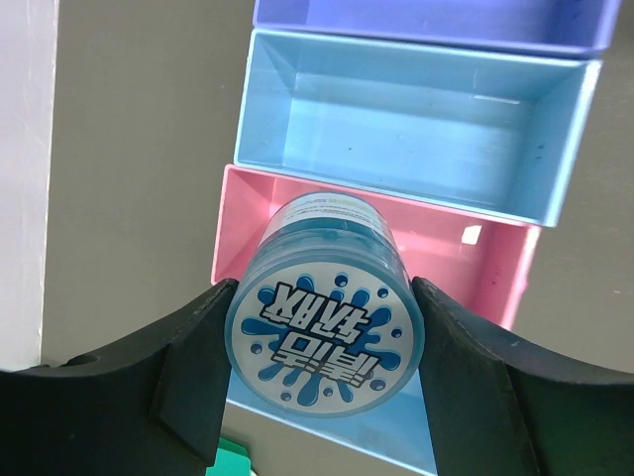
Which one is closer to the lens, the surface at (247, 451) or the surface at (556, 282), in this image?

surface at (556, 282)

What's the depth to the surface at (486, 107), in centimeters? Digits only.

24.2

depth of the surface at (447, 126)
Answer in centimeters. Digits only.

25.0

